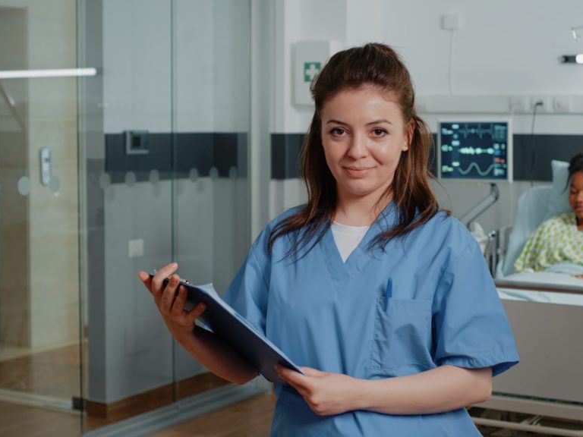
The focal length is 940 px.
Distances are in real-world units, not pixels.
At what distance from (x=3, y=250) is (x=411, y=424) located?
2199 millimetres

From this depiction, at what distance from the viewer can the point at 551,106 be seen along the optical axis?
445cm

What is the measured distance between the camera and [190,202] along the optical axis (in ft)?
13.8

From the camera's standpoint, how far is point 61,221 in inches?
137

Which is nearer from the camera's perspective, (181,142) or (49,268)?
(49,268)

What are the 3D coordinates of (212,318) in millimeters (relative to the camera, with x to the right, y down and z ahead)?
(-119, 150, 1405)

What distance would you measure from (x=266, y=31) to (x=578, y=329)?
2.21 m

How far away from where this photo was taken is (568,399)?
3.09m

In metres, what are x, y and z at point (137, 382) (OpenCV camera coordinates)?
(-0.66, 0.70, 3.97)

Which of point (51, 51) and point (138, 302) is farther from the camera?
point (138, 302)

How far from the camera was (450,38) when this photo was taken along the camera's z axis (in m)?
4.74

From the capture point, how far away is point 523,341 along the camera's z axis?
3.13m

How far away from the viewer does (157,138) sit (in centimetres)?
395

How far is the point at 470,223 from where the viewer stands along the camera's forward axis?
4.38 metres

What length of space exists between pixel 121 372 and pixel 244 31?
1707 millimetres

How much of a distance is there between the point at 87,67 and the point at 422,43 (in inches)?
77.5

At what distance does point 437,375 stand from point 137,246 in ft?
8.83

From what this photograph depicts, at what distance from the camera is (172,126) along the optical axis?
4038 millimetres

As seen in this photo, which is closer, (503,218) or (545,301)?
(545,301)

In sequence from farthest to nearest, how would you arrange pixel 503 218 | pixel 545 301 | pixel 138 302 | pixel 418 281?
pixel 503 218 → pixel 138 302 → pixel 545 301 → pixel 418 281

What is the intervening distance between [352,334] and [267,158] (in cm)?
320

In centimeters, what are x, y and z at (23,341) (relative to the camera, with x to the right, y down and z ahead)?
(-96, 44, 332)

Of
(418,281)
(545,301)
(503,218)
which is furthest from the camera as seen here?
(503,218)
